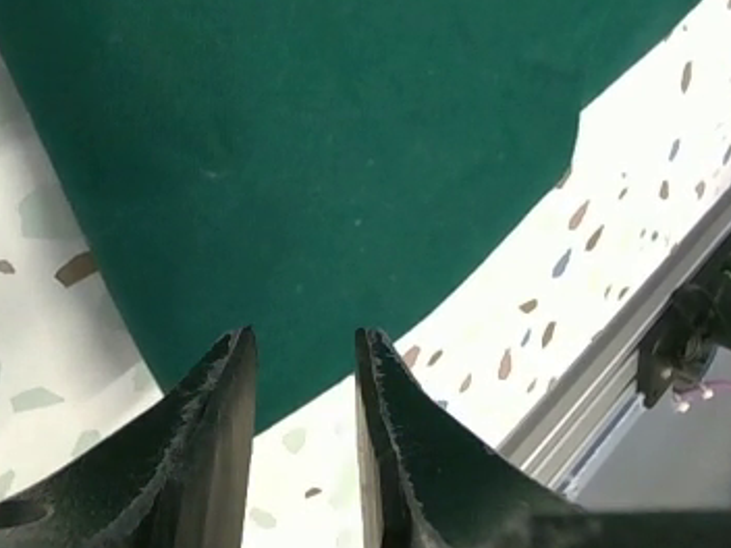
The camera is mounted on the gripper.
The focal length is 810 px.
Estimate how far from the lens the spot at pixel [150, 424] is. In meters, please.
0.099 m.
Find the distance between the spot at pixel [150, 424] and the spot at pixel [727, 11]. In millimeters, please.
467 mm.
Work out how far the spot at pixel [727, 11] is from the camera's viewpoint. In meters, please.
0.462 m.
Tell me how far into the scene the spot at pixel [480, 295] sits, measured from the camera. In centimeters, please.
37.0 cm.
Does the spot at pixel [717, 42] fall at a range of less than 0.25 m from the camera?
No.
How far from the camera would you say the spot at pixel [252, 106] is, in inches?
7.8 in.
